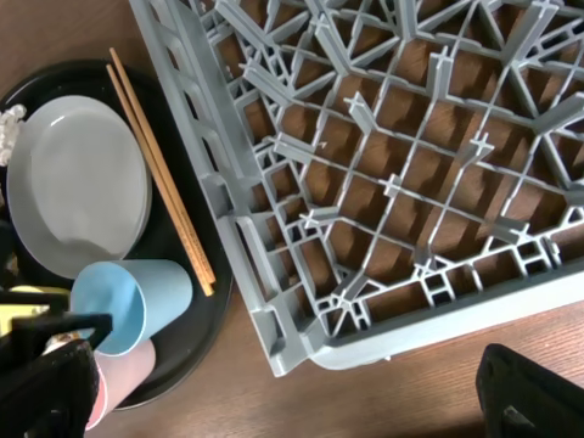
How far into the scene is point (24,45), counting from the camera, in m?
Approx. 0.441 meters.

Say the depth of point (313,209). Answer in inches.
Approx. 12.6 inches.

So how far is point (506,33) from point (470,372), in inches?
Approx. 10.0 inches.

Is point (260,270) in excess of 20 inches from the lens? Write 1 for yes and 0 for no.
0

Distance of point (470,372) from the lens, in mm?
Approx. 311 millimeters.

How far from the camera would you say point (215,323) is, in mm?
Approx. 364 millimeters.

